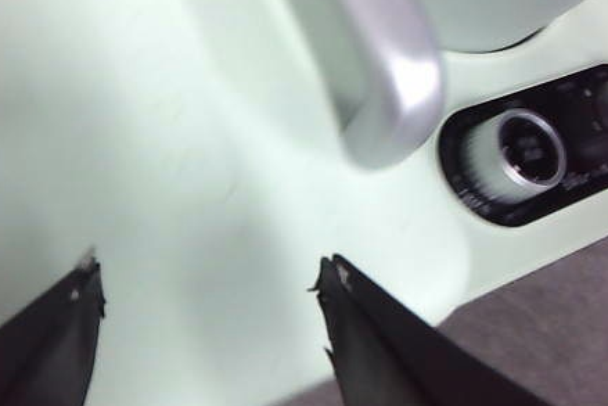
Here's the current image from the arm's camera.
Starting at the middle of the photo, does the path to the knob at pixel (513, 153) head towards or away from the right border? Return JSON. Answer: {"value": "towards"}
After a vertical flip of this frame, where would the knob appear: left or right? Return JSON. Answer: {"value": "right"}
